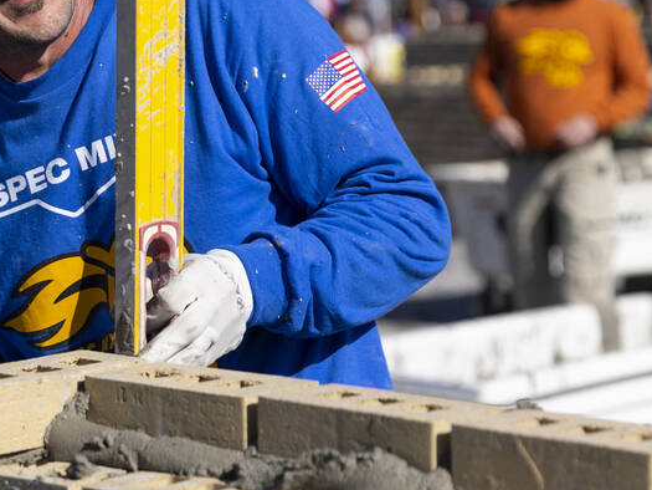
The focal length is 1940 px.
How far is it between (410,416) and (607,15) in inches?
286

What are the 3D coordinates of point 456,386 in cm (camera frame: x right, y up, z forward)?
(40, -43, 594)

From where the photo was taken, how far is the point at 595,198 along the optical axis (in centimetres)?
937

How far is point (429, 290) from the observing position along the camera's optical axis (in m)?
14.2

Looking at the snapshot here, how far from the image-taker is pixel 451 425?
223 cm

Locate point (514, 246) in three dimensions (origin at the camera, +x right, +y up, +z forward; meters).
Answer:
(0.92, -0.01, 9.52)

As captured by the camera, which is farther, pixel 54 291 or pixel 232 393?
pixel 54 291

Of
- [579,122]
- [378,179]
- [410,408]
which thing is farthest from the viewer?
[579,122]

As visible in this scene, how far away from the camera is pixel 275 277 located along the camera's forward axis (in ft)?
8.56

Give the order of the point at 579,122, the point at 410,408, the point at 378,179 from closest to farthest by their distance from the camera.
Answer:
the point at 410,408 < the point at 378,179 < the point at 579,122

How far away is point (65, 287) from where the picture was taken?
2849 millimetres

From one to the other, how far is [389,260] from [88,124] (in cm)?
49

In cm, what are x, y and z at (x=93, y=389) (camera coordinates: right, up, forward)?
(-30, -19, 251)

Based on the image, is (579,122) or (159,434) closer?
(159,434)

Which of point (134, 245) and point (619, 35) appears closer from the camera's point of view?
point (134, 245)

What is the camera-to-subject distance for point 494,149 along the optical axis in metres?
14.6

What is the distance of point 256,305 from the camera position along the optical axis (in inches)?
102

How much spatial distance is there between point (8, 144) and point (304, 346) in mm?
530

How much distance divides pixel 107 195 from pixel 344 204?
1.15 ft

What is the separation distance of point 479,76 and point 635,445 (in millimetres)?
7571

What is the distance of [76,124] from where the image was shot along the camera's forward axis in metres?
2.81

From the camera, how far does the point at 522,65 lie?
9299 mm

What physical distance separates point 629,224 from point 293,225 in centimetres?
924
